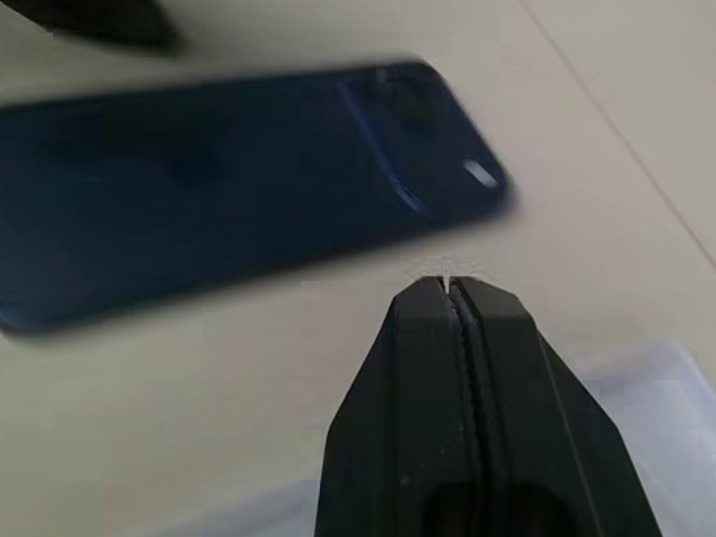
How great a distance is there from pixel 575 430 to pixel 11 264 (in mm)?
146

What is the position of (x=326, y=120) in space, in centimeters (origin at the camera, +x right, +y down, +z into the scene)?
(-1.0, -5.1, 21.0)

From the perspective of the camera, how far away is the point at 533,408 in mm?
63

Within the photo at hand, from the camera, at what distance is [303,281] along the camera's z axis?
0.184 meters

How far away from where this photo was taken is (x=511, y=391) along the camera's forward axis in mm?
65

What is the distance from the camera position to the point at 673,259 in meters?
0.224

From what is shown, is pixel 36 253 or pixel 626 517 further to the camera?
pixel 36 253

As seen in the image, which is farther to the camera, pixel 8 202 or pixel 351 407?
pixel 8 202

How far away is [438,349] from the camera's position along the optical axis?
71 mm

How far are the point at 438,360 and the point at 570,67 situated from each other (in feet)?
0.829

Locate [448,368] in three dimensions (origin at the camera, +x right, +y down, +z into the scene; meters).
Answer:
(0.010, 0.011, 0.068)

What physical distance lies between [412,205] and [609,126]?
0.396 ft

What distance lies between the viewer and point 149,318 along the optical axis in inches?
6.56

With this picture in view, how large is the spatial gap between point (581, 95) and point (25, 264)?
0.230m

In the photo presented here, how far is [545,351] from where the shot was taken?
72mm

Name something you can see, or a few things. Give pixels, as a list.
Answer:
- phone (213, 210)

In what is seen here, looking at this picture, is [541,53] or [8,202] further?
[541,53]

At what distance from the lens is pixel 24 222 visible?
163mm
